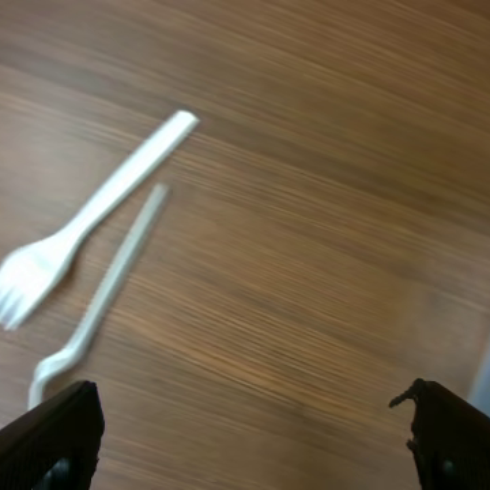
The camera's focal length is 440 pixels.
Seen from the wrist camera, the white fork at (34, 266) is offset from the fingertips by 5.1 inches left.
The fingertips would draw even with the white utensil at (67, 355) after a forward move of 5.2 inches.
The separation between the fingertips and the thin white handle at (140, 164) measures 8.1 inches.
The side-to-side move that centers the gripper on the white utensil at (67, 355) is 4.5 inches left.
Only counting the approach direction, the white fork at (34, 266) is forward of the fingertip plane by 5.9 inches.
